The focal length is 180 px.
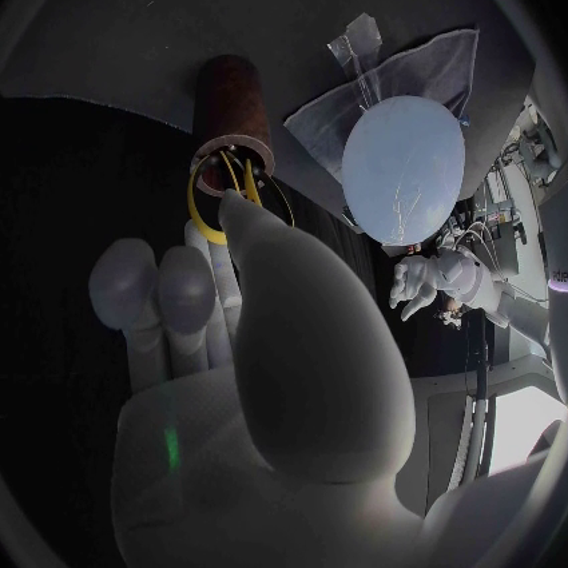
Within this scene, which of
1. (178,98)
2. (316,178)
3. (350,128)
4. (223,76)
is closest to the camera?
(223,76)

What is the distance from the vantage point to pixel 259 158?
6.49 inches

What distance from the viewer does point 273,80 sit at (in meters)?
0.167

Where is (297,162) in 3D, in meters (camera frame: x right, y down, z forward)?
(0.030, -0.195, 0.330)

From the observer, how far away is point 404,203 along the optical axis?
187mm

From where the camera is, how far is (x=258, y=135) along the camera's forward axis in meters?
0.136

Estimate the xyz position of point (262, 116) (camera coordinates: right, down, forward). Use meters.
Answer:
(-0.018, -0.128, 0.142)

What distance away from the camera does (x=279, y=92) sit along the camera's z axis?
0.185 m

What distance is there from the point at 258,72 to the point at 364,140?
0.146 m

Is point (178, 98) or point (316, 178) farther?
point (316, 178)

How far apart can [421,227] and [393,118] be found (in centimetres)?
11.7

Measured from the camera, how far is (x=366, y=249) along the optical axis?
2416mm

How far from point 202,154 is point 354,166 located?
188 mm

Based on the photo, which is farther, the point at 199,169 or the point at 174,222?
the point at 174,222

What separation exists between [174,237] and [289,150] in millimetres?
347

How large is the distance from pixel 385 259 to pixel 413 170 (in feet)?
8.925

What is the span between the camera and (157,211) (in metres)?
0.390

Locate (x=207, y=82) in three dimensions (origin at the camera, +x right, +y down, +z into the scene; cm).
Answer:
(-7.8, -17.4, 13.4)

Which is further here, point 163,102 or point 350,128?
point 350,128

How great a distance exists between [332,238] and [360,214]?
114.0cm

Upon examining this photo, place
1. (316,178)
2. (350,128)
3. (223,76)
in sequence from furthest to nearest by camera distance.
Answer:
(316,178), (350,128), (223,76)

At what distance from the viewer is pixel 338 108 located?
21.6 centimetres

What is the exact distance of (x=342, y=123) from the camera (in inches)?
9.63
